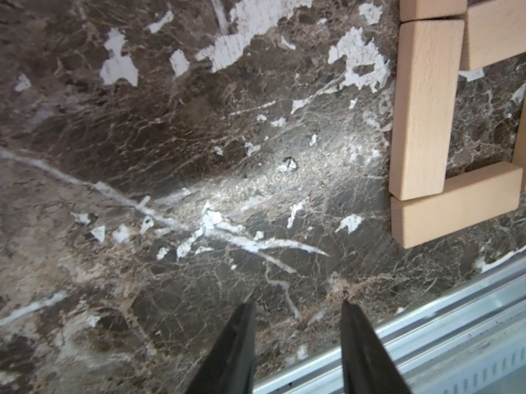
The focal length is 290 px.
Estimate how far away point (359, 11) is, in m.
0.140
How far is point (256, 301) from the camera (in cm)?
17.5
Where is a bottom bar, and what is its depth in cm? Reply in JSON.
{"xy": [457, 208], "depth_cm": 18.2}
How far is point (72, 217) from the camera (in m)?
0.133
